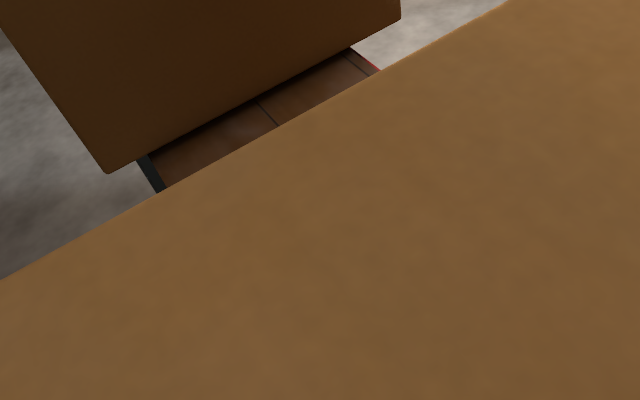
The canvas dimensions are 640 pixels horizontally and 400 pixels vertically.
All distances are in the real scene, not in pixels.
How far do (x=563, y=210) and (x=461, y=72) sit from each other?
0.046 m

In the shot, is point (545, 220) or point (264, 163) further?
point (264, 163)

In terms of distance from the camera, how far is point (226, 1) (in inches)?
23.50

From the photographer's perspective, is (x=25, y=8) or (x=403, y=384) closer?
(x=403, y=384)

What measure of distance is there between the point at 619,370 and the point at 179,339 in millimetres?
73

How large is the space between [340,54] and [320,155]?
65.4 centimetres

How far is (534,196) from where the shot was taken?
0.105 meters

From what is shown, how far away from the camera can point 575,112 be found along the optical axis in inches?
4.59

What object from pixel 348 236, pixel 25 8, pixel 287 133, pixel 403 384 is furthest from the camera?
pixel 25 8

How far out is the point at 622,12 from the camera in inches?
5.32

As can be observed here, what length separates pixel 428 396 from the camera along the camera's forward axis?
84 mm

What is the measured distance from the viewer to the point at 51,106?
2.146 metres

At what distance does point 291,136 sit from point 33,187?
6.524 feet

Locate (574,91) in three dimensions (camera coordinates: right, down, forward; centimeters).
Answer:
(5.7, -2.4, 12.1)

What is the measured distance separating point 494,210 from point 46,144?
2.173 meters

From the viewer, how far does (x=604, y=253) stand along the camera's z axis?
3.72 inches

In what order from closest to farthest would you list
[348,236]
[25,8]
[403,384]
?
[403,384] → [348,236] → [25,8]

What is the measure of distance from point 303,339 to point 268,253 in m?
0.020

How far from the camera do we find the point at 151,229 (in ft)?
0.382

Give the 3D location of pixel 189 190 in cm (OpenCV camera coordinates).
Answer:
(-3.0, -0.2, 12.2)

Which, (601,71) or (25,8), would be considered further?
(25,8)

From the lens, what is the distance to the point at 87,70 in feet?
1.841

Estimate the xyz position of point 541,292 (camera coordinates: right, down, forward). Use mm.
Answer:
(38, 16, 92)
